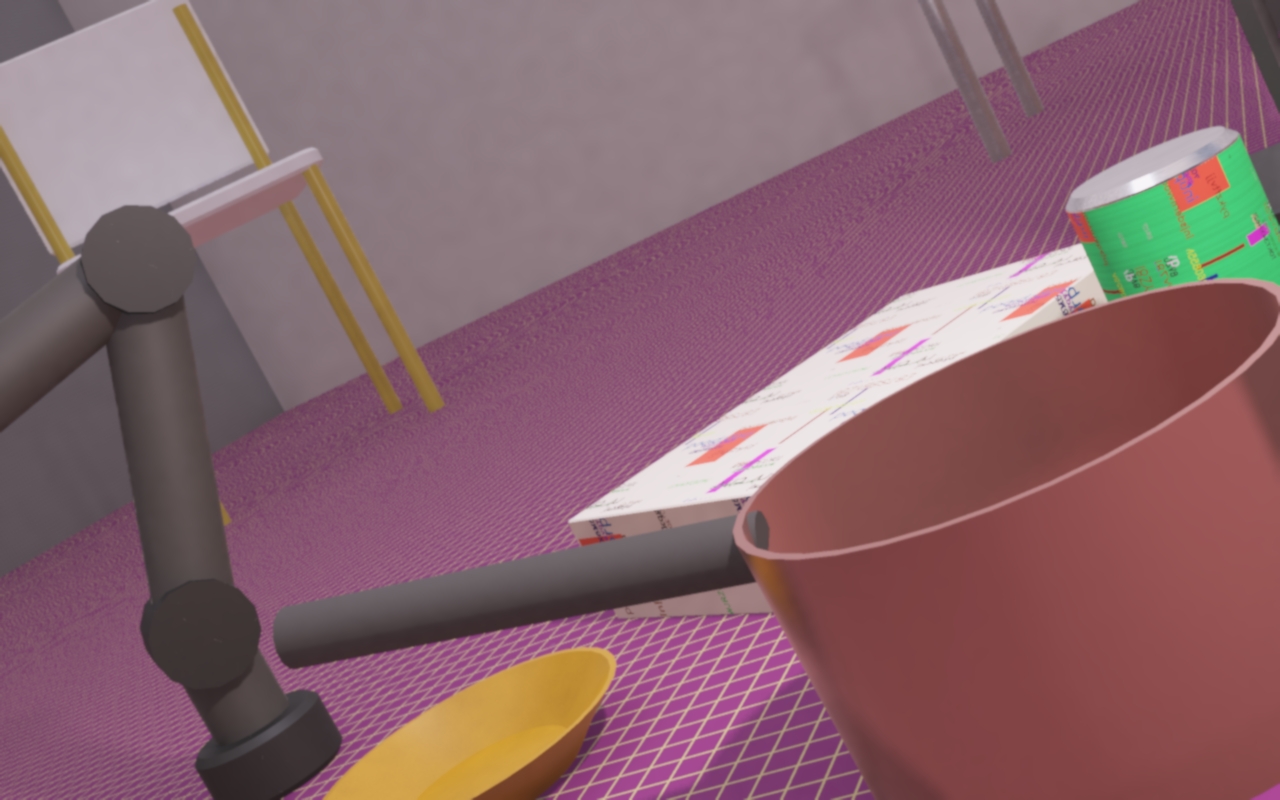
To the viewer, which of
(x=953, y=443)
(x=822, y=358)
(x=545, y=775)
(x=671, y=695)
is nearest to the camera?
(x=953, y=443)

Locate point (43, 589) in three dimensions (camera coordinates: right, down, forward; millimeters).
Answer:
(-1130, 359, 2773)

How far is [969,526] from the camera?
0.351m

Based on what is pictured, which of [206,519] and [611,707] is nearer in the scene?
[611,707]

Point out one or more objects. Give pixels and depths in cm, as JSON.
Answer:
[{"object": "pot", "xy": [1002, 605], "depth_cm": 35.6}]

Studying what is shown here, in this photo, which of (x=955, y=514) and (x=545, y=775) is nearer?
(x=955, y=514)

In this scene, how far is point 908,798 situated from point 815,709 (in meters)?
0.132

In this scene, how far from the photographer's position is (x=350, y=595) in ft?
1.628

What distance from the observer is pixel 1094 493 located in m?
0.345

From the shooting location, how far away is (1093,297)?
71.7 cm

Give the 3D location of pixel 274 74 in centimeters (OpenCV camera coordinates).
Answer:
(-113.9, -101.4, 455.9)

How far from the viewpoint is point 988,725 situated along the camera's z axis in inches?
14.55

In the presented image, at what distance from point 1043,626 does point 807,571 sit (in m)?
0.062

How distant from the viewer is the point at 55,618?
215.8 centimetres

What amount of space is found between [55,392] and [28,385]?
12.208 ft

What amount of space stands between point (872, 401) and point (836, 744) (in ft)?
0.717

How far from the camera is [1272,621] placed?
357 mm

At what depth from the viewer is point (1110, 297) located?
0.620 metres
